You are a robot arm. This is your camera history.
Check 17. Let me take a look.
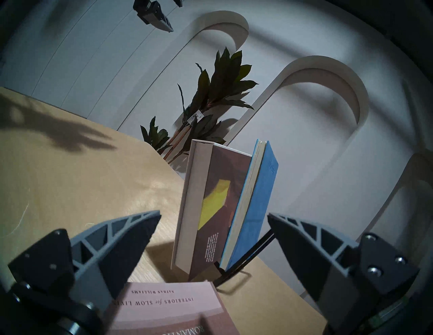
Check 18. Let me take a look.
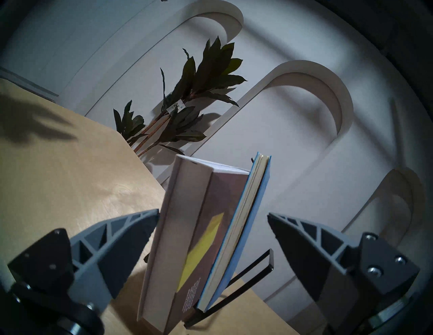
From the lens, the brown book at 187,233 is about 4.1 inches away.
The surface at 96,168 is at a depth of 11.6 inches.
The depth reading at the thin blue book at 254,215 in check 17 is 11.3 inches.
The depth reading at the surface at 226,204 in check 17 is 8.5 inches.
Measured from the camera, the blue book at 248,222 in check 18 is 7.6 inches away.
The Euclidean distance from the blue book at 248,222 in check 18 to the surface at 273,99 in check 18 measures 60.8 inches.
